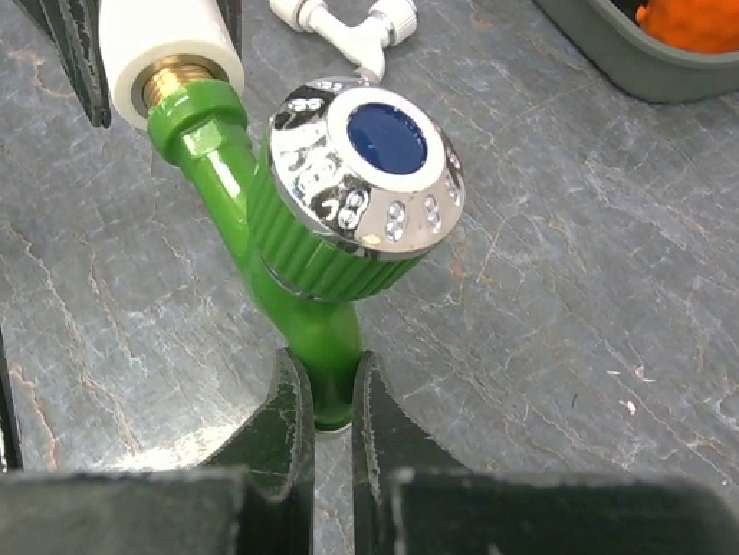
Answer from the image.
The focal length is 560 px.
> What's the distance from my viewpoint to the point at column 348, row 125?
It's roughly 98 mm from the lens.
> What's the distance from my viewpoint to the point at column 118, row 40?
It's roughly 148 mm from the lens.
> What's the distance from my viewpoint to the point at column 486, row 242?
It's roughly 400 mm from the lens.
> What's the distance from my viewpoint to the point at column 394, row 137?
It's roughly 101 mm from the lens.
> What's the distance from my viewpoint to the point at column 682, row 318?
It's roughly 378 mm from the lens.
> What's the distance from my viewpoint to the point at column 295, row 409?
It's roughly 103 mm from the lens.
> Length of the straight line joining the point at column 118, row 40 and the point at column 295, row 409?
Roughly 111 mm.
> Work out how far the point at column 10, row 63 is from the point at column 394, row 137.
Just about 507 mm.
